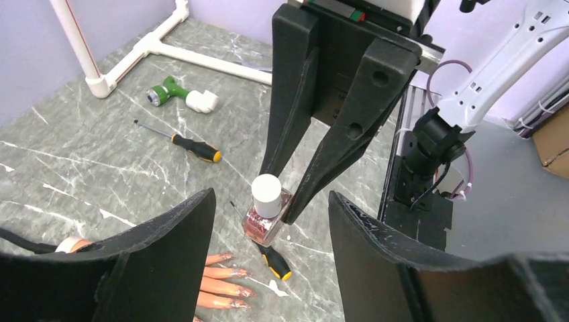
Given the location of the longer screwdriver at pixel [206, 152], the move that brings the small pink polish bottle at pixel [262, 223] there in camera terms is 0.13 metres left, 0.05 metres up and 0.35 metres forward.
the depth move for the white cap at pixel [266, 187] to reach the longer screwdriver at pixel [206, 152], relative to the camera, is farther
